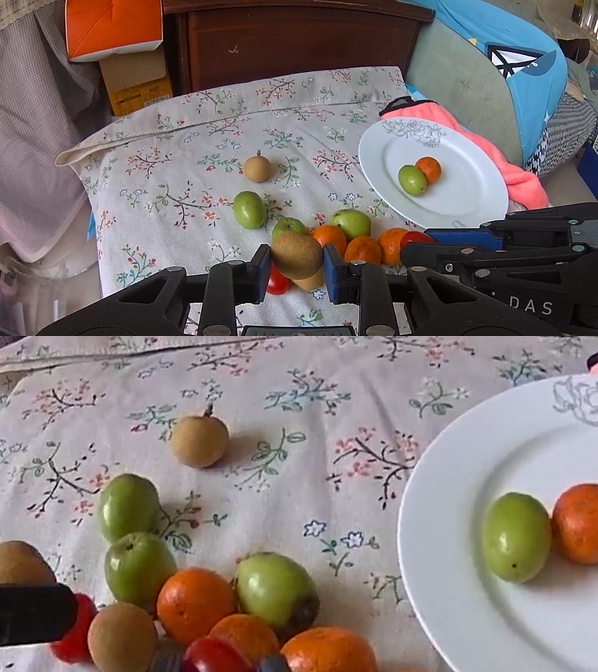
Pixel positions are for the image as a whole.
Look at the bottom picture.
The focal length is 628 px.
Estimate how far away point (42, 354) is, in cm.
43.8
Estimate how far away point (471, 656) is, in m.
0.192
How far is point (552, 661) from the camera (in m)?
0.186
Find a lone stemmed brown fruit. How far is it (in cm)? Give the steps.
Position in the image: (198, 440)
Endpoints: (171, 448), (229, 434)
Span in pixels = √((229 - 171)² + (448 - 434)²) = 60 px
Physical span ≈ 3.0 cm
Distance = focal length × physical span / span in pixels = 628 × 3.0 / 60 = 31.4 cm
